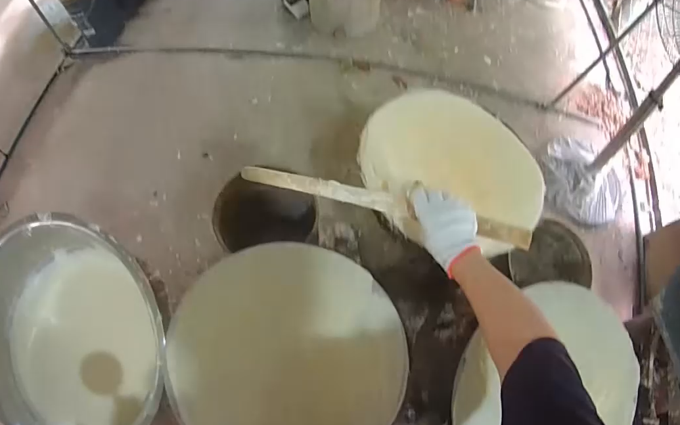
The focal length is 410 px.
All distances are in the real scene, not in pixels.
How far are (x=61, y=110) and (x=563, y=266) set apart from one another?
2.378m

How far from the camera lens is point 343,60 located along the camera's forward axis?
1.881m

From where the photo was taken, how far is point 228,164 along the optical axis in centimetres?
163.6

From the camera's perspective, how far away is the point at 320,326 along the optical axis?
592 mm

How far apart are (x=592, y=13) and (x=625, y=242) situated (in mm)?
1913

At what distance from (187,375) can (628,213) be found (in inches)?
77.72

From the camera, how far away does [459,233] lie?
0.590 m

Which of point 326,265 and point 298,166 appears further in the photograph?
point 298,166

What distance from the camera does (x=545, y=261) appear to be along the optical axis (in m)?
1.277

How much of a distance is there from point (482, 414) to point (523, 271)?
3.262ft

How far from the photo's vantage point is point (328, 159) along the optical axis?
5.486ft

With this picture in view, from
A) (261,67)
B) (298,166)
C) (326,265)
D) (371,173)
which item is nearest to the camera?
(326,265)

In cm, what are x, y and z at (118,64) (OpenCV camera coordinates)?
(-118.9, -84.9, 188.1)

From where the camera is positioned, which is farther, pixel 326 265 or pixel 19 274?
pixel 19 274

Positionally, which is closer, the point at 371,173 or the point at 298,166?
the point at 371,173

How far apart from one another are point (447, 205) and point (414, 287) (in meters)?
0.416

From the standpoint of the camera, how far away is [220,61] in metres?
1.894

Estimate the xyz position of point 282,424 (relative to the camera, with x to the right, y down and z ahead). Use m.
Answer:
(-0.081, 0.323, 0.552)

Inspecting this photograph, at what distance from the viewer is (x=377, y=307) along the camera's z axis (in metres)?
0.627

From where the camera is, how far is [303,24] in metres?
2.011

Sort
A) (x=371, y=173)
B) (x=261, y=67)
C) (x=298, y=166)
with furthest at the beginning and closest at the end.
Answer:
(x=261, y=67) > (x=298, y=166) > (x=371, y=173)

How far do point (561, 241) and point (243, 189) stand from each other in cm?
105.4

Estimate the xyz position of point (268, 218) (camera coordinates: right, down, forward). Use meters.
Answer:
(-0.249, 0.020, 1.398)
